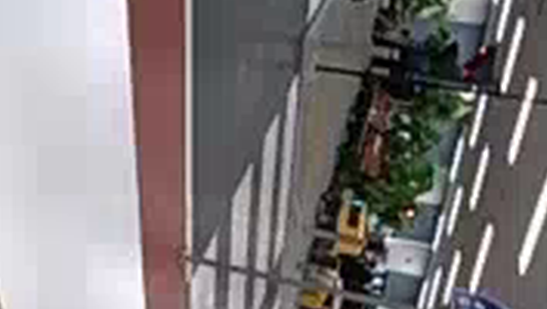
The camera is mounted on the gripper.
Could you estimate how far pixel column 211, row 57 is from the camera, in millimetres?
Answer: About 3961 mm
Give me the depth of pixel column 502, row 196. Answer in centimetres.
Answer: About 961.9 cm
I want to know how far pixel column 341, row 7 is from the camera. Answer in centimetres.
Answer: About 885.4 cm
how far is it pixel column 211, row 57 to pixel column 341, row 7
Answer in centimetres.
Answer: About 521.5 cm
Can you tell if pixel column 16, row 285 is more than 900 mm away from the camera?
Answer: No
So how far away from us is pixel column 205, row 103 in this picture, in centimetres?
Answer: About 402.9 cm
